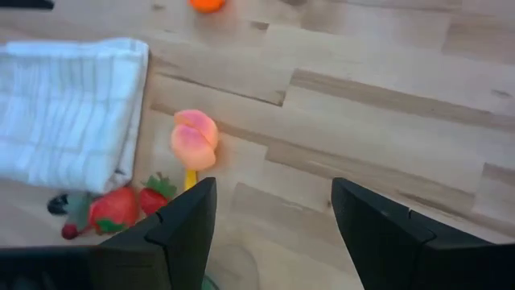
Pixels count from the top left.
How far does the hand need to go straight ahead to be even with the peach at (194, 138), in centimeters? 13.9
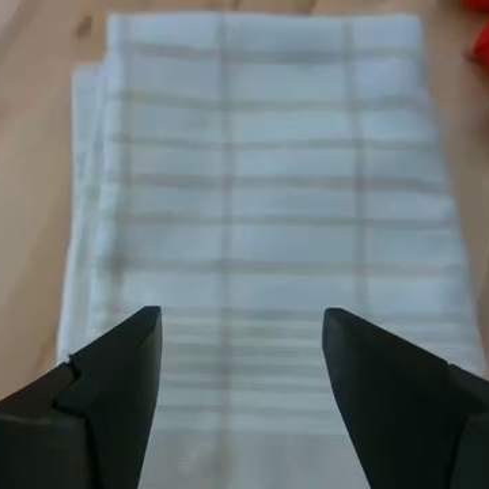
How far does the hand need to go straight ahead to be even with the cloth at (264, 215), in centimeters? 10.2
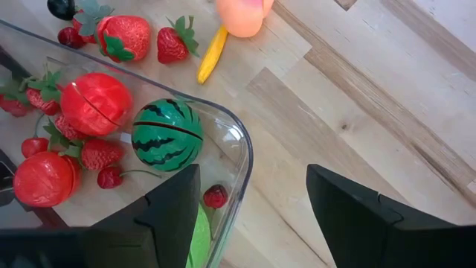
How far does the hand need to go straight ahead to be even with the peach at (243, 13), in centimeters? 12.8
